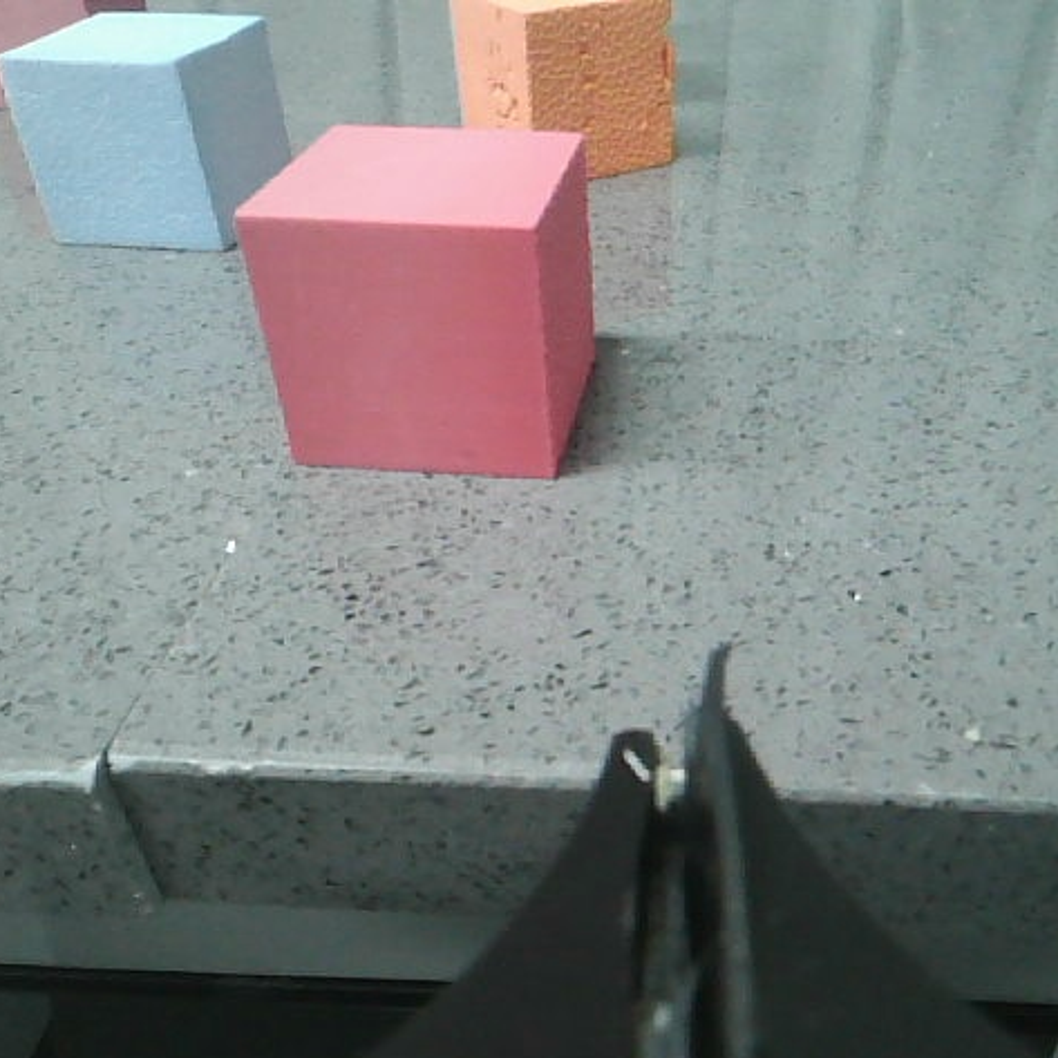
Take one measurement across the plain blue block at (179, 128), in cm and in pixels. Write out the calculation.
Real size ≈ 8.3 cm
Opposite edges: (25, 159), (281, 108)
Size in pixels = √((281 - 25)² + (159 - 108)²) = 261 px
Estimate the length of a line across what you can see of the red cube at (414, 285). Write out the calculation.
Real size ≈ 8.2 cm
Opposite edges: (414, 128), (414, 470)
Size in pixels = 470 - 128 = 342 px
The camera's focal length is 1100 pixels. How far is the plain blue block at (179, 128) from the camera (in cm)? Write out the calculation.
Depth = focal length · real size / size in pixels = 1100 · 8.3 / 261 = 35.0 cm
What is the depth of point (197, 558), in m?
0.229
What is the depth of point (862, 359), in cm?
29.7
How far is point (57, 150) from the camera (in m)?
0.350
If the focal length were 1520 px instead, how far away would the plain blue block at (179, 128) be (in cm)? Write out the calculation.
Depth = focal length · real size / size in pixels = 1520 · 8.3 / 261 = 48.3 cm
